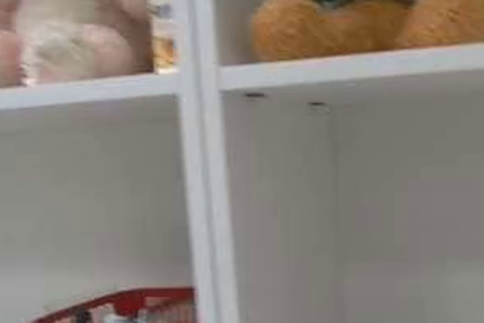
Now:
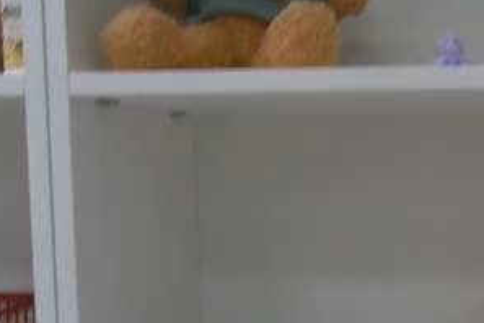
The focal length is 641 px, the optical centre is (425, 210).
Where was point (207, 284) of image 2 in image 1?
[349, 276]
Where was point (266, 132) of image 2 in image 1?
[403, 118]
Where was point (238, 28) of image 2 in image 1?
[380, 9]
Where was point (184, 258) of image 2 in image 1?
[328, 251]
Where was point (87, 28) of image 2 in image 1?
[232, 21]
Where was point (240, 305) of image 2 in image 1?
[383, 297]
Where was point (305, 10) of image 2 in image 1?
out of view
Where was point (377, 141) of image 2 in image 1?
out of view
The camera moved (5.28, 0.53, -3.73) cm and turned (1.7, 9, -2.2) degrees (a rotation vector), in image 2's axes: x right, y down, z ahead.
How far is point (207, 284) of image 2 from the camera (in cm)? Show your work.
Match in image 1: (349, 276)
Lens distortion: small
Without the rotation = (349, 276) rotated by (-1.7, -9, 2.2) degrees = (241, 293)
Shift in x = 241 - 207 = 34 px
Pixels from centre = 241 - 425 = -184 px
Depth = (focal length · move right - pixels from centre · move ahead) / shift = (641 · 5.28 - (-184) · (-3.73)) / 34 = (3384.48 - 686.32) / 34 = 2698.16 / 34 = 79.4 cm
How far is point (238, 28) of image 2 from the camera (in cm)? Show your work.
Match in image 1: (380, 9)
Lens distortion: small
Without the rotation = (380, 9) rotated by (-1.7, -9, 2.2) degrees = (285, 22)
Shift in x = 285 - 238 = 47 px
Pixels from centre = 285 - 425 = -140 px
Depth = (focal length · move right - pixels from centre · move ahead) / shift = (641 · 5.28 - (-140) · (-3.73)) / 47 = (3384.48 - 522.2) / 47 = 2862.28 / 47 = 60.9 cm
